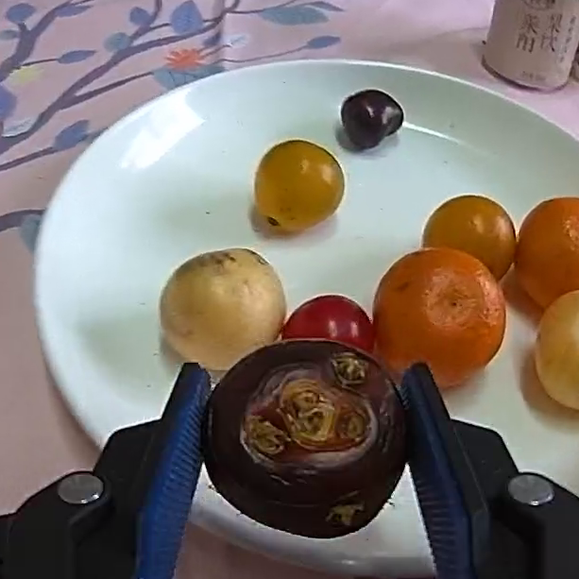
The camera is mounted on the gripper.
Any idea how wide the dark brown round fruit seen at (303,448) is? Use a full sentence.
The span of the dark brown round fruit seen at (303,448) from edge to edge is 3.7 cm.
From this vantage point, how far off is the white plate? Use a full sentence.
The white plate lies at roughly 25.2 cm from the camera.
